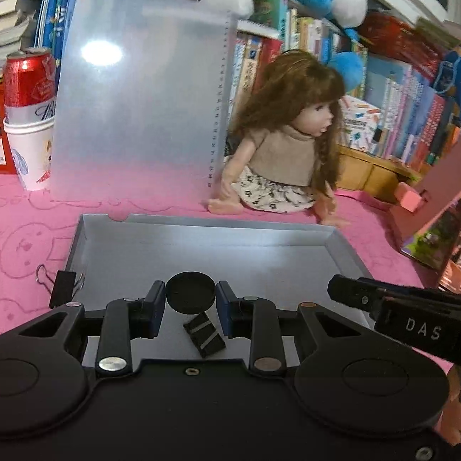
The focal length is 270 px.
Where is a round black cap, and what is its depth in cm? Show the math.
Pixel: (191, 293)
Opposite edges: (190, 271), (190, 314)
Size in pixels = 314 - 271 = 43 px
Actual size ≈ 2.8 cm
Distance = focal length * actual size / size in pixels = 270 * 2.8 / 43 = 17.6 cm
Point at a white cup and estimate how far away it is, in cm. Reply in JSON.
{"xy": [29, 153], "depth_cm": 27.0}
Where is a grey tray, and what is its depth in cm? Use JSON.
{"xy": [229, 248], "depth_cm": 27.7}
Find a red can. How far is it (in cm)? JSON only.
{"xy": [29, 87], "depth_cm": 21.8}
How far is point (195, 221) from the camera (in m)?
0.266
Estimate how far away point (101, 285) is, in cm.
21.3
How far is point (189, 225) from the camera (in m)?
0.263
